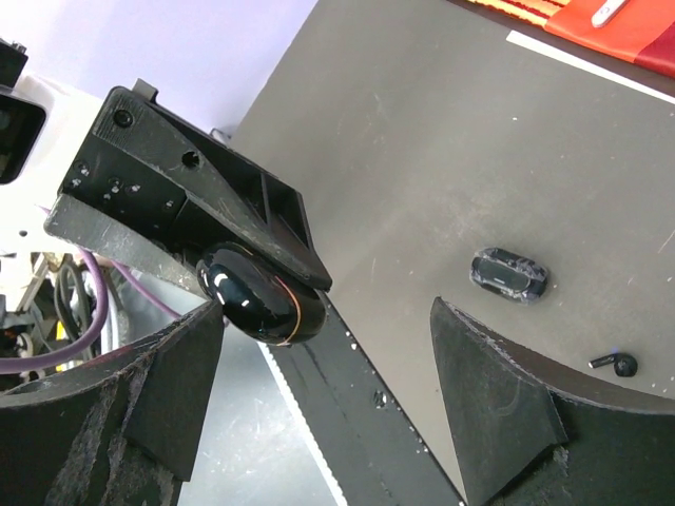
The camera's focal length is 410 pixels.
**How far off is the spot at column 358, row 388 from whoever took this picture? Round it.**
0.46 metres, roughly.

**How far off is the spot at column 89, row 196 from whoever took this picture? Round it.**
0.19 metres, roughly.

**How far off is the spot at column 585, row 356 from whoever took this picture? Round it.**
0.33 metres, roughly.

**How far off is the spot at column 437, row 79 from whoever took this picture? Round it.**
0.47 metres, roughly.

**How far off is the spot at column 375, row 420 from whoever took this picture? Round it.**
0.44 metres, roughly.

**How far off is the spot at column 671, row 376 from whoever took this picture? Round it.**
0.30 metres, roughly.

